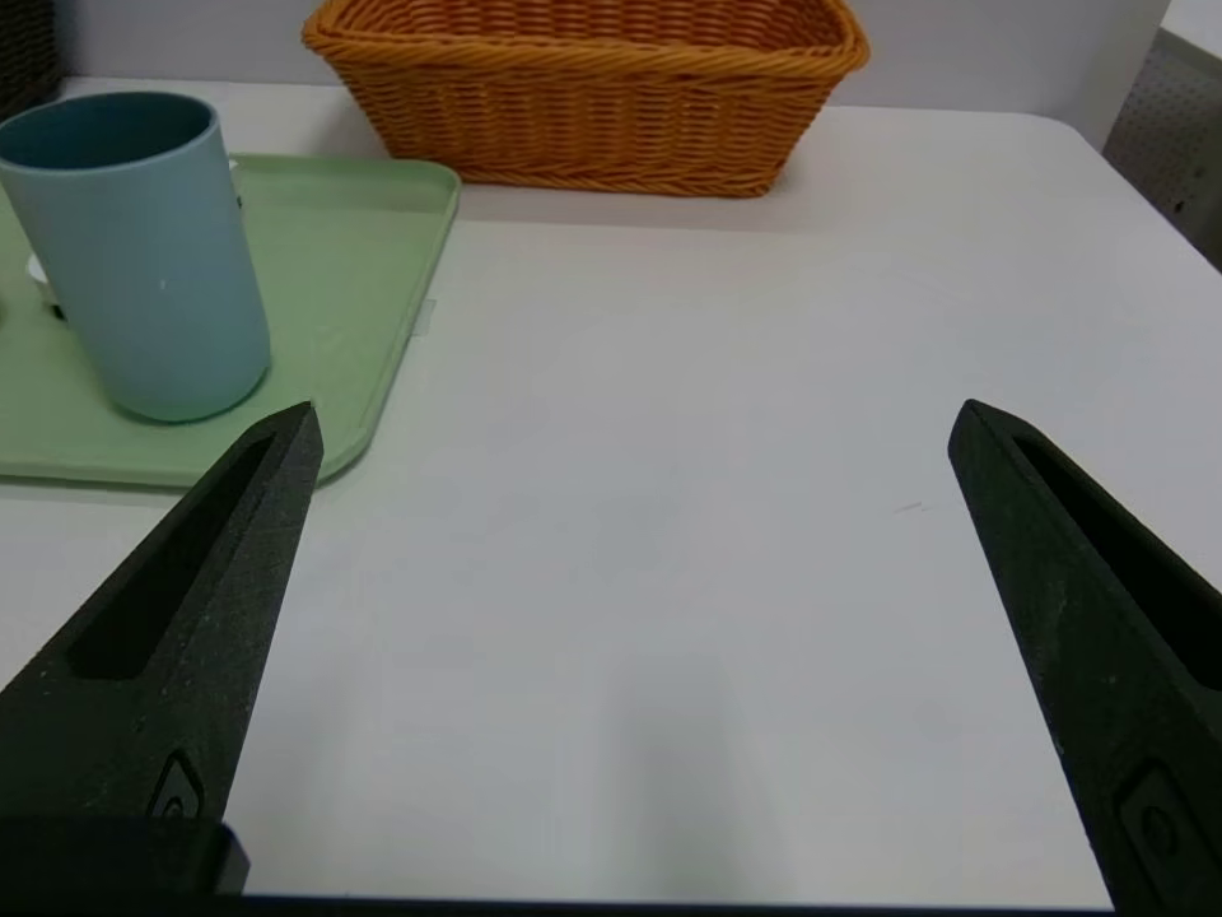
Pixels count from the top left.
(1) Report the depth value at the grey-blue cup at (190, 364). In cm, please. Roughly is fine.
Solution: 30 centimeters
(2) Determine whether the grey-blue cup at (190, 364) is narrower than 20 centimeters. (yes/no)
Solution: yes
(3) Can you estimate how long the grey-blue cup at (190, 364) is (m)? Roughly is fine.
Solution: 0.12 meters
